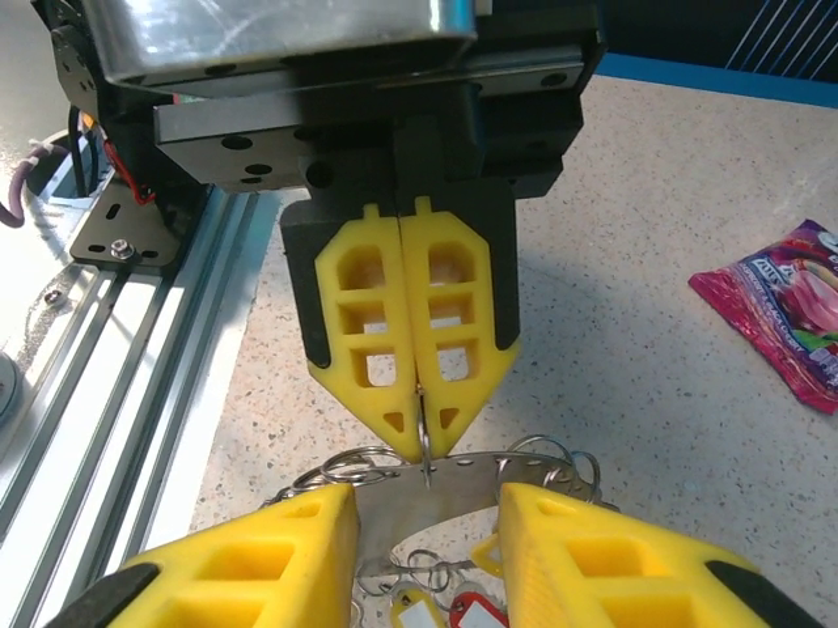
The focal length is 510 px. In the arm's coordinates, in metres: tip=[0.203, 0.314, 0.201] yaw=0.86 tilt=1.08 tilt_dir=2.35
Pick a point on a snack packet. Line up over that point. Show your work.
Snack packet: pixel (775, 295)
Where the gripper would land: (372, 616)
Error right in the picture ~ 0.277 m
Error up in the picture ~ 0.201 m
Picture right, in the arm's axes = (cos(yaw), sin(yaw)) = (cos(0.86), sin(0.86)) = (0.652, 0.758)
Picture up, in the arm's axes = (-sin(yaw), cos(yaw)) = (-0.758, 0.652)
Move = error right * picture right + error up * picture up = 0.277 * (0.652, 0.758) + 0.201 * (-0.758, 0.652) = (0.028, 0.341) m
Target = tip + move = (0.203, 0.314) + (0.028, 0.341) = (0.231, 0.655) m
Length of the move = sqrt(0.028**2 + 0.341**2) = 0.342 m
Lined up to begin with (within 0.02 m)? 0.342 >= 0.02, so no
